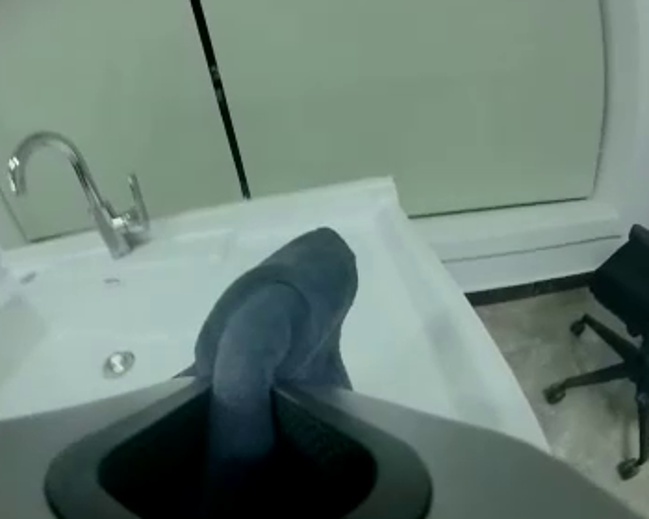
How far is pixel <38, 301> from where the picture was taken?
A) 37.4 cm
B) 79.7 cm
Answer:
A)
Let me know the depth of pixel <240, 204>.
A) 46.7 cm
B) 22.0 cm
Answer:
A)
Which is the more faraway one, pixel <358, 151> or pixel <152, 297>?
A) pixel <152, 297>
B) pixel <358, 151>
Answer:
B)
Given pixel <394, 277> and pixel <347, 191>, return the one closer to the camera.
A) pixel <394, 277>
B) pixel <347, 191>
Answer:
A)
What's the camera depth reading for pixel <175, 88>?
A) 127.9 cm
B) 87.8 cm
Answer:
B)
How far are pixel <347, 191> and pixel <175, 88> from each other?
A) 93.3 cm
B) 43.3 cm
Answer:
A)
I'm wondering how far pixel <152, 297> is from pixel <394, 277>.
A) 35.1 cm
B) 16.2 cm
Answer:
A)
